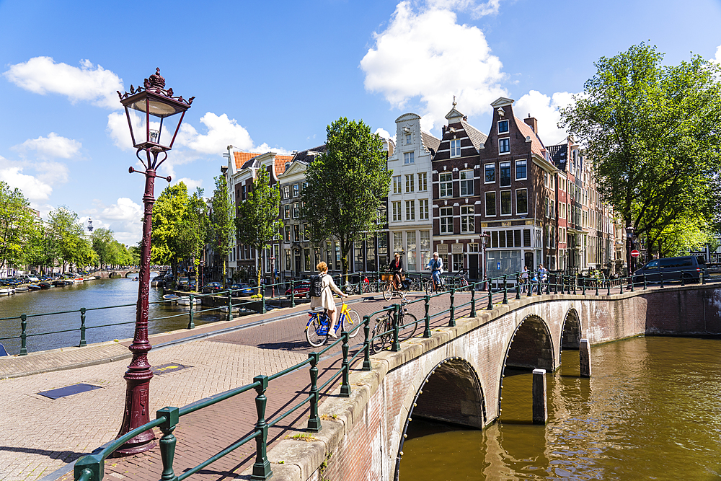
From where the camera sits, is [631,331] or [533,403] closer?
[533,403]

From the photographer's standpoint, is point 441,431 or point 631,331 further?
point 631,331

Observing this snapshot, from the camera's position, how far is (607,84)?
32.6 metres

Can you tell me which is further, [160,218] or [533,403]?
[160,218]

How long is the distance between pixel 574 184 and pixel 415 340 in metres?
39.6

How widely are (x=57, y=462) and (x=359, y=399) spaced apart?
12.0 feet

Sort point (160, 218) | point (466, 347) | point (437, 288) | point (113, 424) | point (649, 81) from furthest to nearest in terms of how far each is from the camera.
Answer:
point (160, 218), point (649, 81), point (437, 288), point (466, 347), point (113, 424)

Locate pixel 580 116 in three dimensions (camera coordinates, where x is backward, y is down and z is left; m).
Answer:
(-33.88, -9.43, -16.75)

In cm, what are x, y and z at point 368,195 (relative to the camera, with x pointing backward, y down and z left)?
(-2945, -300, -55)

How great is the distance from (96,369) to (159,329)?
22118mm

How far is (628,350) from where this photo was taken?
941 inches

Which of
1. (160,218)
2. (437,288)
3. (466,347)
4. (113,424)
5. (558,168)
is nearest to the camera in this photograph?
(113,424)

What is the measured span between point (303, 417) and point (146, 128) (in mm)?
4049

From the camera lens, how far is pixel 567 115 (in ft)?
113

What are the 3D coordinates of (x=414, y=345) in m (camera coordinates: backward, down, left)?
(-9.45, 2.22, -1.16)

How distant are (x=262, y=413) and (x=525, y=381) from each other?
56.9 ft

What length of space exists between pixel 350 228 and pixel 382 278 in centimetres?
427

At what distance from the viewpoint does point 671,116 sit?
30.7m

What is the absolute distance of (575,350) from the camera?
24.3 metres

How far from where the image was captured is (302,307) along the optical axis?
58.2ft

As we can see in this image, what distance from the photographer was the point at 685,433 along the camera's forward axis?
13.3 metres

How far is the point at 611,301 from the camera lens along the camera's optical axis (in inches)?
1008

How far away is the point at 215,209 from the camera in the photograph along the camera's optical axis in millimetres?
42469
